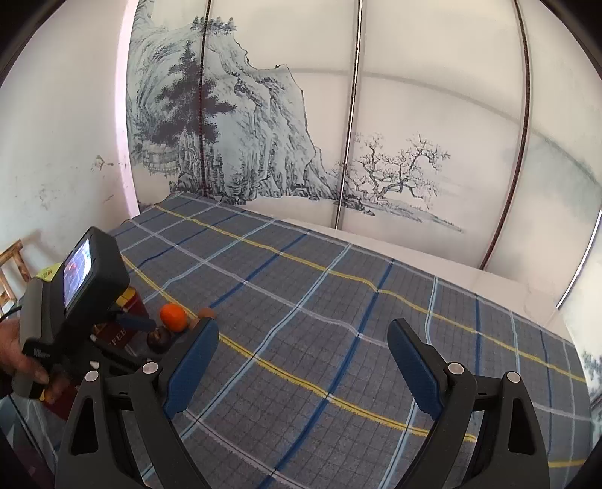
Query: Please tell me the depth of the spot at [333, 230] as seen from the camera.
Result: 58.5 centimeters.
Query: Find which of the spot at [262, 446] and the spot at [432, 322] lies farther from the camera.
Result: The spot at [432, 322].
Query: how far away is the spot at [432, 322] from the spot at [131, 229]
Result: 73.2 centimeters.
Query: Estimate the distance from the camera to the spot at [303, 319].
Result: 32.5 centimeters.
